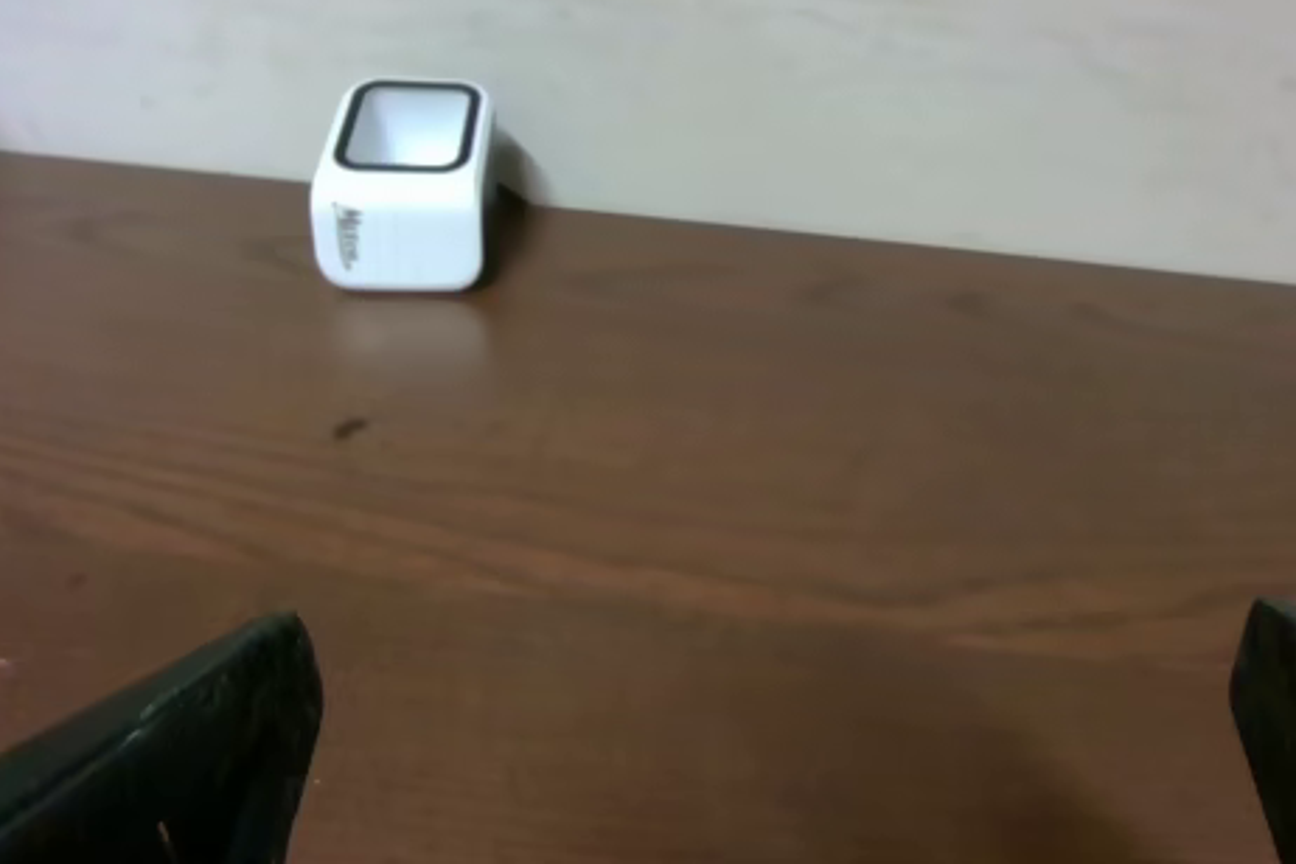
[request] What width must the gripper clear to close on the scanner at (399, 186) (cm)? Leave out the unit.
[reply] 8.8
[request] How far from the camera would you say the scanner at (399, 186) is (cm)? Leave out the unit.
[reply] 47.0
